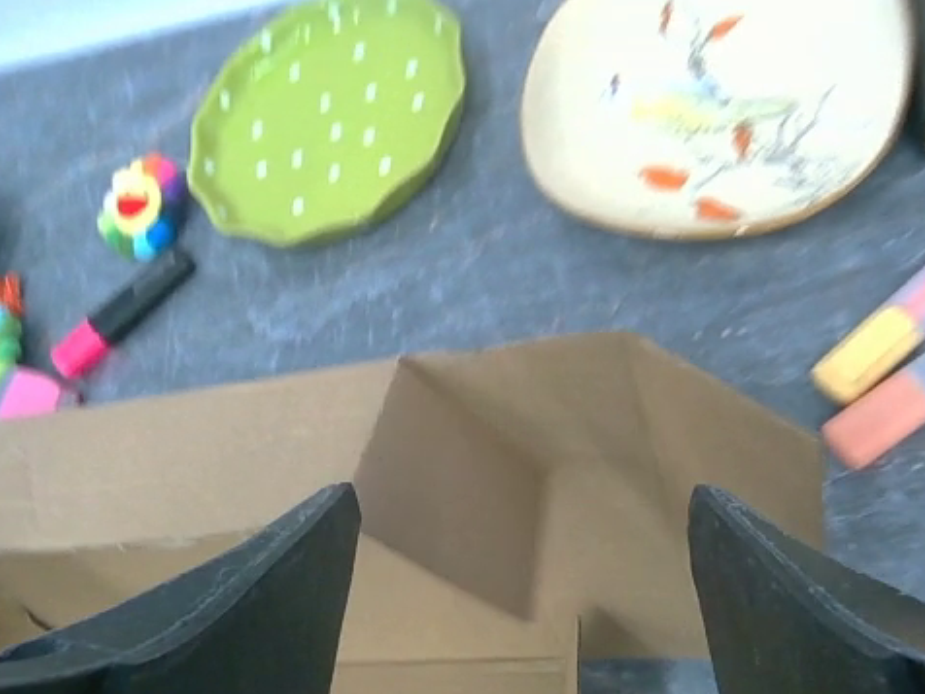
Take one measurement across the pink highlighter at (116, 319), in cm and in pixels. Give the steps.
Real size ≈ 10.7 cm
Edges: (58, 371), (187, 256)
Size in pixels = √((187 - 58)² + (371 - 256)²) = 173 px
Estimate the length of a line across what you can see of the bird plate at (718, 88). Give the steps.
Real size ≈ 19.4 cm
Edges: (525, 84), (910, 84)
Size in pixels = 910 - 525 = 385 px
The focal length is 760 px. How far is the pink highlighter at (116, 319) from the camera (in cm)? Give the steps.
Distance from the camera = focal length × real size / size in pixels = 760 × 10.7 / 173 = 47.0 cm
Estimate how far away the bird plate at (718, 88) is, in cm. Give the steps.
Distance from the camera = focal length × real size / size in pixels = 760 × 19.4 / 385 = 38.3 cm
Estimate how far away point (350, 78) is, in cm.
48.9
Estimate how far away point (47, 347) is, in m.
0.502
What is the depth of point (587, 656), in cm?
32.9
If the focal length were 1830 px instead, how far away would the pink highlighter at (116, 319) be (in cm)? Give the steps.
Distance from the camera = focal length × real size / size in pixels = 1830 × 10.7 / 173 = 113.2 cm
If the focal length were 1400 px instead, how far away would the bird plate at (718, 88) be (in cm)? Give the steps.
Distance from the camera = focal length × real size / size in pixels = 1400 × 19.4 / 385 = 70.5 cm
